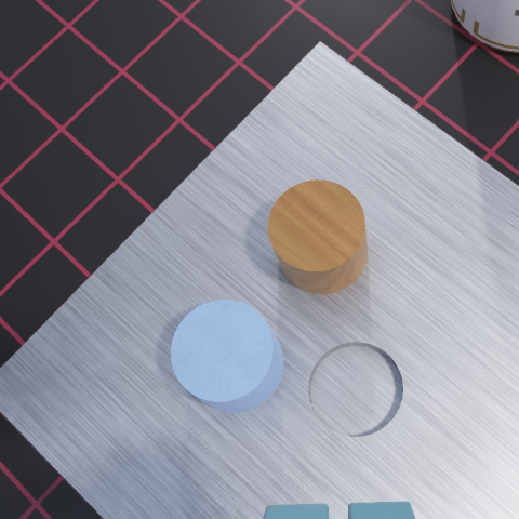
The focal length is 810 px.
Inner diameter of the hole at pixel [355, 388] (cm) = 3.1cm
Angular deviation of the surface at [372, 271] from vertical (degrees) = 90 deg
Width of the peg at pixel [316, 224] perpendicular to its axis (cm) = 3.0cm
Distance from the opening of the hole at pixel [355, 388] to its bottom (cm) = 0.6cm
